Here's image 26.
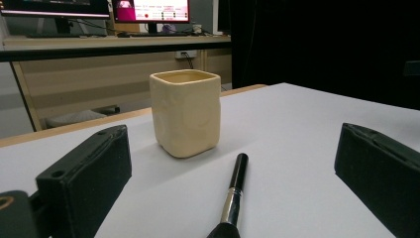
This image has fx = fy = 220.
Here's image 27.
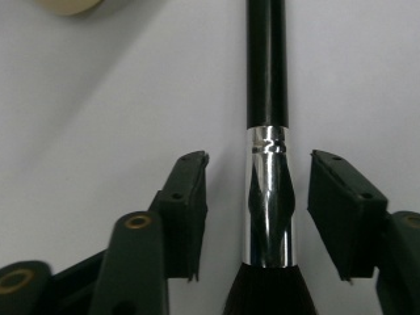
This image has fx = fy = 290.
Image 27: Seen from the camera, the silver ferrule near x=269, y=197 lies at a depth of 0.092 m.
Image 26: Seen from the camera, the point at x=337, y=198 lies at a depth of 0.237 m.
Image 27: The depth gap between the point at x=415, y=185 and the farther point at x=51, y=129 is 0.025 m.
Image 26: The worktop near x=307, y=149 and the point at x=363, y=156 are 0.280 m apart.
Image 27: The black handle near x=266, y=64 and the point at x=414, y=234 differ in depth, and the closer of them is the point at x=414, y=234.
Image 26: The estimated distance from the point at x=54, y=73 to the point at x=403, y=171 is 1.504 m.
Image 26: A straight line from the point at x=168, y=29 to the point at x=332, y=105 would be 1.829 m long.
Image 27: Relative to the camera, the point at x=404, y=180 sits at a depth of 0.112 m.
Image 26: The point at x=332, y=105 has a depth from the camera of 0.528 m.
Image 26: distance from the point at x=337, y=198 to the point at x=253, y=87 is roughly 0.567 m
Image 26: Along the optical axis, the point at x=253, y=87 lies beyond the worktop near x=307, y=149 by 0.431 m.
